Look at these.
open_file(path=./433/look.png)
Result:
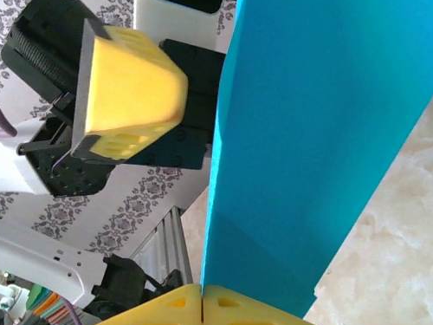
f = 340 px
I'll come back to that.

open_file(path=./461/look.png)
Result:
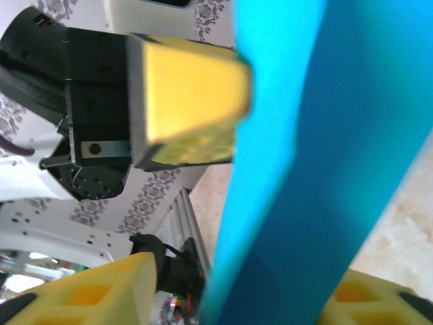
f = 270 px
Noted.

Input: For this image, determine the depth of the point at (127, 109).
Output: 13.8 centimetres
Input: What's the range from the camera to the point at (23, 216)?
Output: 37.4 centimetres
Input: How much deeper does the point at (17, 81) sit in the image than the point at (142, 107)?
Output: 8.9 centimetres
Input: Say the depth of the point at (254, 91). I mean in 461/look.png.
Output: 7.2 centimetres
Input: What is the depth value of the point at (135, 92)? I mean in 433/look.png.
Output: 10.9 centimetres
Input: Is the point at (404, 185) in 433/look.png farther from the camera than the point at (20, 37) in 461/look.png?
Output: yes
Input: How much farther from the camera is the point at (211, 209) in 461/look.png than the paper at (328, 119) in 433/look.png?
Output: 50.7 centimetres
